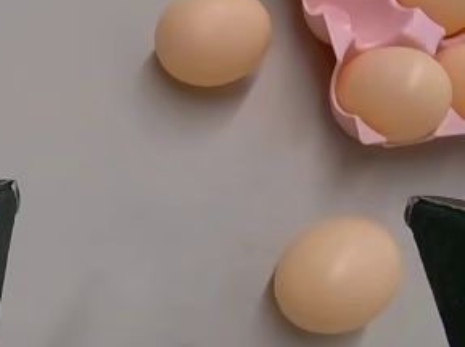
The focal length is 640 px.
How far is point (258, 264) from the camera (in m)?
0.23
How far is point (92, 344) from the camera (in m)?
0.20
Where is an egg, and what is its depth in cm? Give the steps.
Location: (340, 272)
Edges: (288, 317), (387, 233)
Size in the image = sqrt((387 - 288)^2 + (317 - 233)^2) = 130 px
Actual size: about 4.5 cm
Distance = focal length * actual size / size in the image = 640 * 4.5 / 130 = 22.2 cm
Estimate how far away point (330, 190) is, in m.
0.25
